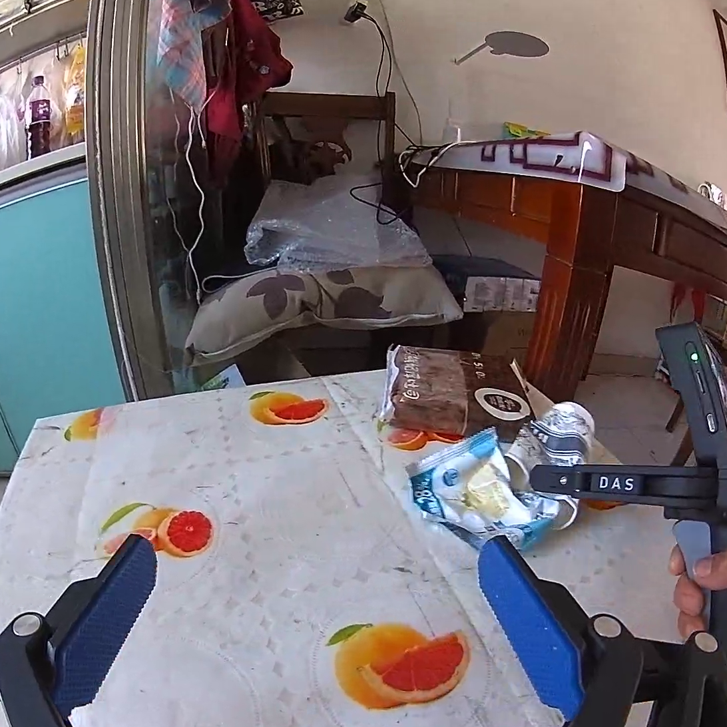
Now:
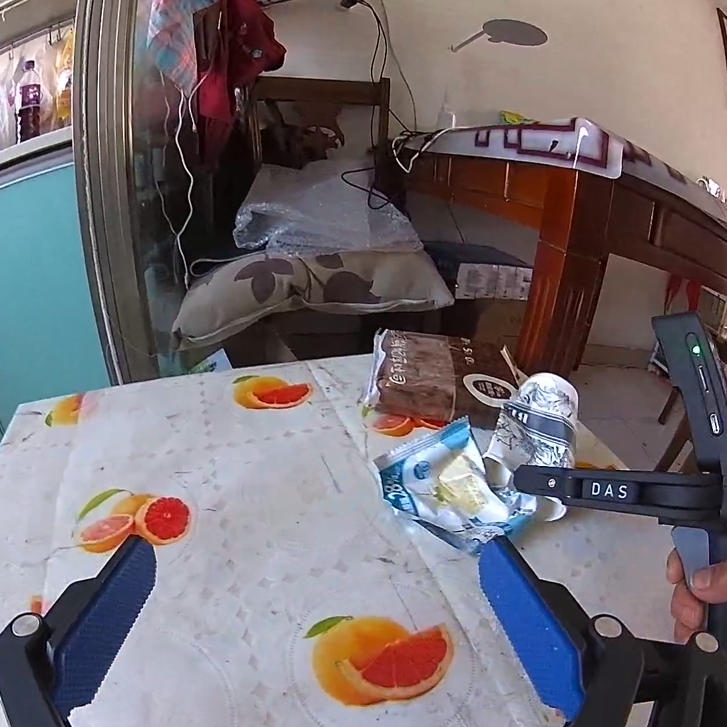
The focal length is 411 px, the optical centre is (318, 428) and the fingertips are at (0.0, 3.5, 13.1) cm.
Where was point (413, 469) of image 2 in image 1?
[442, 476]
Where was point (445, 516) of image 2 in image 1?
[470, 520]
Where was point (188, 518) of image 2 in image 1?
[211, 532]
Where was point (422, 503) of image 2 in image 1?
[449, 508]
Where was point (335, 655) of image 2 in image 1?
[357, 661]
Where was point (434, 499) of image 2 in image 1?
[461, 504]
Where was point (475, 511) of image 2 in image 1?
[499, 516]
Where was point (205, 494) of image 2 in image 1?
[226, 508]
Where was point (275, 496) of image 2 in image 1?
[295, 511]
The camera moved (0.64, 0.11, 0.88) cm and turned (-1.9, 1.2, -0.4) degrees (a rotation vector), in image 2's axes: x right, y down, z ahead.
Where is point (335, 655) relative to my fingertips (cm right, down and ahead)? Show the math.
Same point in image 1: (357, 661)
Lens distortion: too large to triangulate
Depth by eye: about 17.7 cm
Right of the camera: about 0.8 cm
Down from the camera: about 11.0 cm
From the fingertips = (right, down, depth) - fingertips = (0.8, 11.0, 17.7) - (0.0, 3.5, 13.1) = (0.8, 7.5, 4.6) cm
Between the fingers? no
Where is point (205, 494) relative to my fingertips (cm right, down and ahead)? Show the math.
Same point in image 1: (226, 508)
Lens distortion: too large to triangulate
Depth by eye: about 26.0 cm
Right of the camera: about -7.4 cm
Down from the camera: about 4.4 cm
From the fingertips = (right, down, depth) - fingertips = (-7.4, 4.4, 26.0) - (0.0, 3.5, 13.1) = (-7.4, 0.9, 12.9) cm
Between the fingers? no
